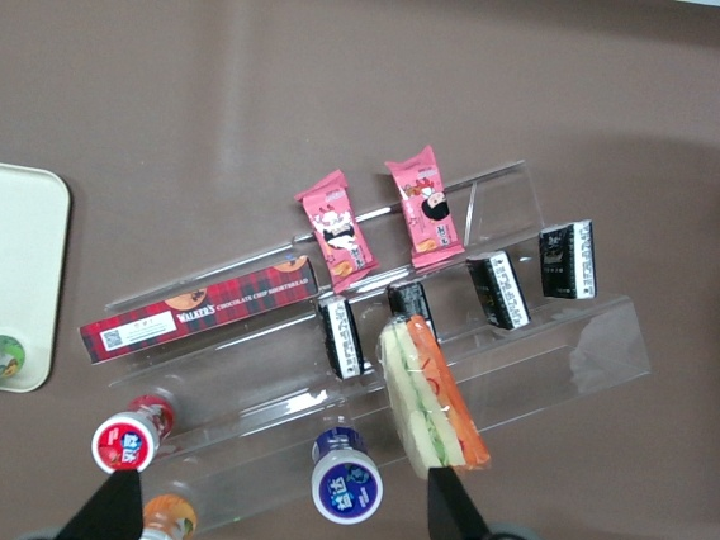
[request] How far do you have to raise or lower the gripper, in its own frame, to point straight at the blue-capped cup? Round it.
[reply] down: 11 centimetres
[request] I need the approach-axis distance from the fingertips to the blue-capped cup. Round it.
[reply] 21 centimetres
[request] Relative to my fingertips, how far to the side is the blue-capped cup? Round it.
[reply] right: 3 centimetres
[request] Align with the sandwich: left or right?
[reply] right
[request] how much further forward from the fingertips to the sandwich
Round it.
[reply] 24 centimetres
